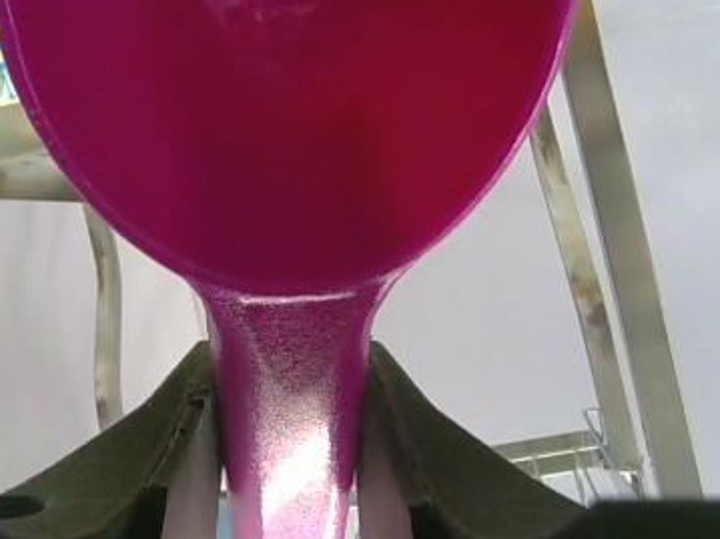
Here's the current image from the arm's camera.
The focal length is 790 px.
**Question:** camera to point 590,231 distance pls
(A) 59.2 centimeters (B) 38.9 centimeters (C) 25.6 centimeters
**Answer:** (A) 59.2 centimeters

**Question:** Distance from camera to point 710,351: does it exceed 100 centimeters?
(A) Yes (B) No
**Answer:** (B) No

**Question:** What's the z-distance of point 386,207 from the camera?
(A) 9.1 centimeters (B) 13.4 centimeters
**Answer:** (A) 9.1 centimeters

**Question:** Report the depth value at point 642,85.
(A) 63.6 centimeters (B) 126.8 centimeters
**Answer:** (A) 63.6 centimeters

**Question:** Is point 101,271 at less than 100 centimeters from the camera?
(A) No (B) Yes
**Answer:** (B) Yes

